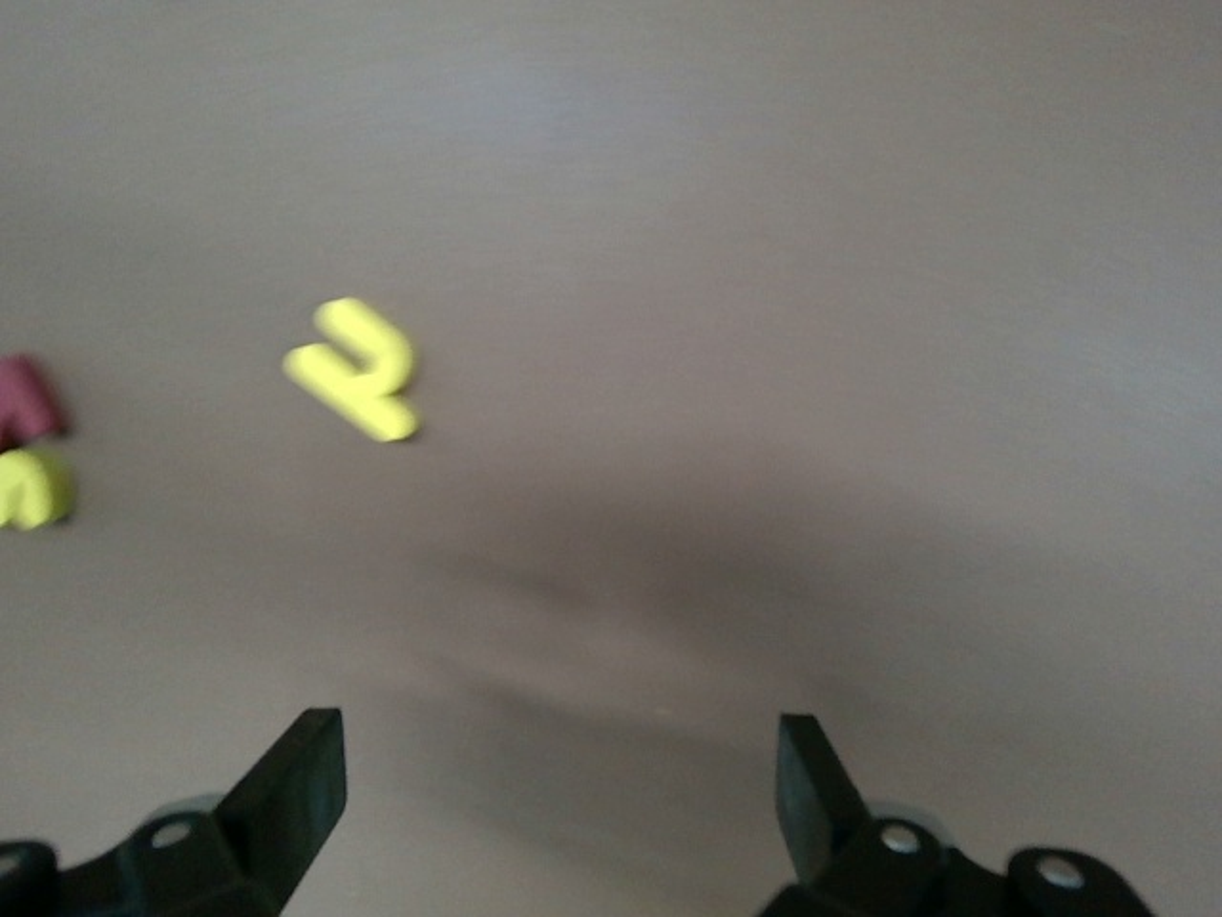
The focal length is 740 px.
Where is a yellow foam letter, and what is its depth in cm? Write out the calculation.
Location: (35, 482)
Edge pixels: (37, 447), (37, 526)
Apparent size = 526 - 447 = 79 px
Actual size ≈ 2.1 cm
Distance = focal length * actual size / apparent size = 740 * 2.1 / 79 = 19.7 cm
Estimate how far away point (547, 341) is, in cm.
19.1
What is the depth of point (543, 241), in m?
0.19
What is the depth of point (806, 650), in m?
0.21
